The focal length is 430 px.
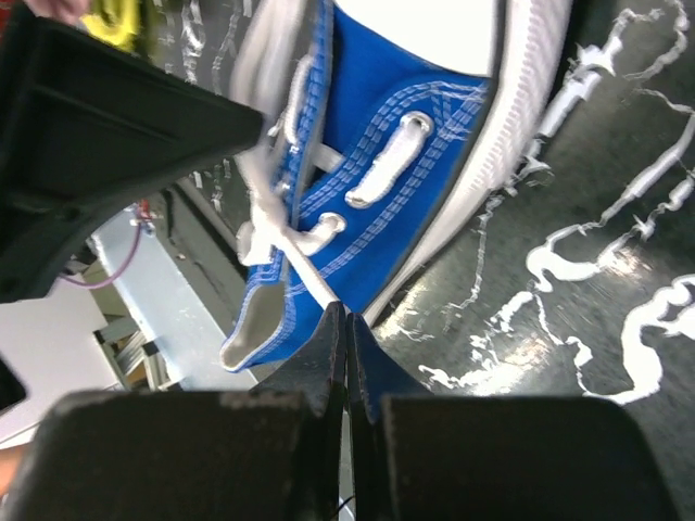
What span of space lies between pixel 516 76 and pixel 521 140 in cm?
2.5

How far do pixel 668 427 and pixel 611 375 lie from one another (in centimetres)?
2.4

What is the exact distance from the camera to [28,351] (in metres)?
2.052

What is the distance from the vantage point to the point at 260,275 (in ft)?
0.668

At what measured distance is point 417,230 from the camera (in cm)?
17.2

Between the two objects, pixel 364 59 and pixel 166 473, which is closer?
pixel 166 473

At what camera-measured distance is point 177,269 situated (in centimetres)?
53.1

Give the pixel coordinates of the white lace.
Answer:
(293, 258)

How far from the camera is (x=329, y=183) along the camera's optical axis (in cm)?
15.2

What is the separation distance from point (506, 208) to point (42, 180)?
170mm

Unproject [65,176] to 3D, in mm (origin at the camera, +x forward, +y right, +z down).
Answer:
(148, -101, -31)

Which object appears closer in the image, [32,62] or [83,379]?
[32,62]

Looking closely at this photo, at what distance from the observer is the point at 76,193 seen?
0.489 ft

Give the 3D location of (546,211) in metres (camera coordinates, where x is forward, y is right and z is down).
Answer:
(0.157, 0.072, -0.020)

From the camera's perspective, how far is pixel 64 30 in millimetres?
141

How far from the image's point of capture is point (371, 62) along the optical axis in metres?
0.137

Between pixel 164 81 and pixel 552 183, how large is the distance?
0.148 metres

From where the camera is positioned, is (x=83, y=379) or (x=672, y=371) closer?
(x=672, y=371)
